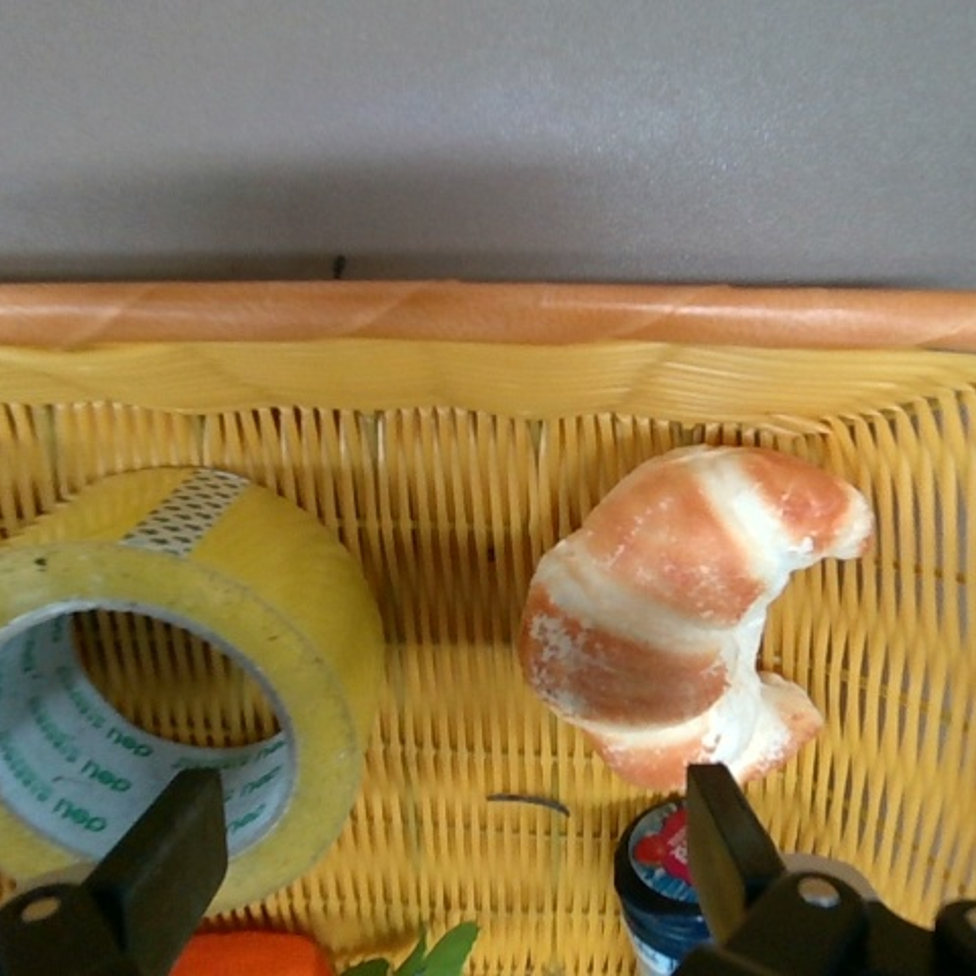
| sideways and up-down end effector shift to the croissant | 0.050 meters to the right, then 0.030 meters up |
| fingertip approach offset of the croissant | 0.018 meters |
| the tape sideways distance from gripper | 0.107 meters to the left |
| end effector to the tape axial | 0.080 meters |
